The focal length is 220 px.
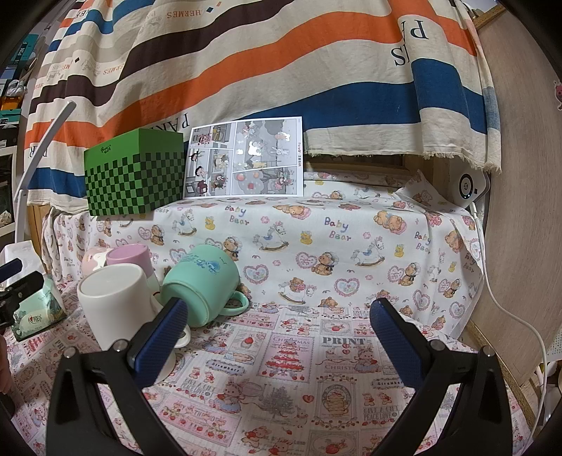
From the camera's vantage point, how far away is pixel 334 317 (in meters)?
0.283

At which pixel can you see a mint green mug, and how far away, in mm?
[202, 284], 236 mm

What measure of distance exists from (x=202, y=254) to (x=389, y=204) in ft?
0.927

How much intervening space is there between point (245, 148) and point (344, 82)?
8.36 inches

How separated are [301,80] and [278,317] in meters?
0.389

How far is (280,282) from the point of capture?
12.15 inches

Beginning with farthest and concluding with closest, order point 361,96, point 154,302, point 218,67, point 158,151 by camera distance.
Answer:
point 218,67, point 158,151, point 361,96, point 154,302

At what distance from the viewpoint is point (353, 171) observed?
14.59 inches

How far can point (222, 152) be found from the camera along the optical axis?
0.376 metres

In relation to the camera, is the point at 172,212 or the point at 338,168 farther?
the point at 338,168

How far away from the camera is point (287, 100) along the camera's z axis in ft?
1.164

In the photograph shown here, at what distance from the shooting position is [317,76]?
0.276m

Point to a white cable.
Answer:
(512, 315)

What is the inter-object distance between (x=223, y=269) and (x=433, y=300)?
30.8cm

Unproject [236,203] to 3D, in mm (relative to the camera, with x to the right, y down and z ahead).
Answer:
(-64, -50, 315)

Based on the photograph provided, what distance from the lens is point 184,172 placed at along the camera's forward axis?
15.20 inches

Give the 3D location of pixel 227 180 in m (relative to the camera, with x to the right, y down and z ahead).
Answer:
(-0.095, -0.101, 0.374)

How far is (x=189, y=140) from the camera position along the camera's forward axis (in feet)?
1.276

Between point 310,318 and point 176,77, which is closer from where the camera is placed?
point 310,318
